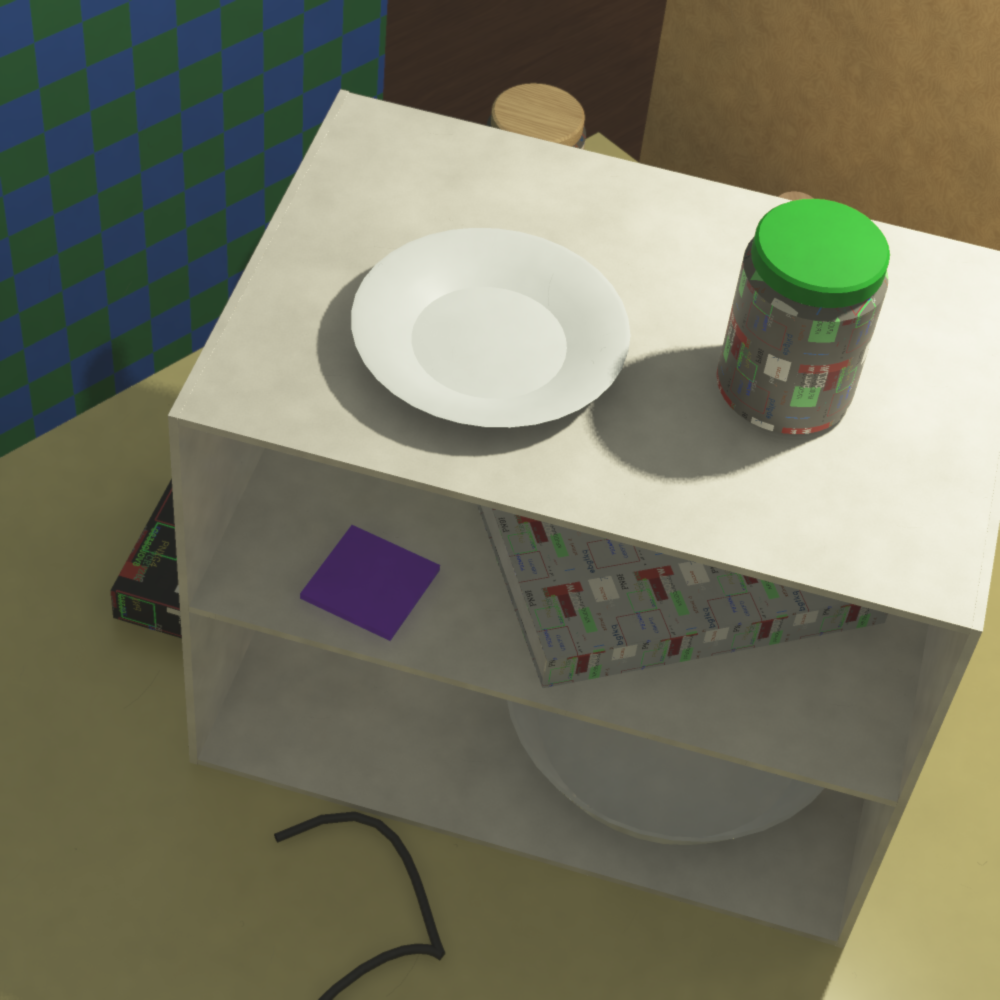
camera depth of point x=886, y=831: 1.2 m.
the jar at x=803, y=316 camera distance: 1.1 m.
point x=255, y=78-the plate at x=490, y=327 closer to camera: The plate at x=490, y=327.
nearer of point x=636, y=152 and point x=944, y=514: Point x=944, y=514.
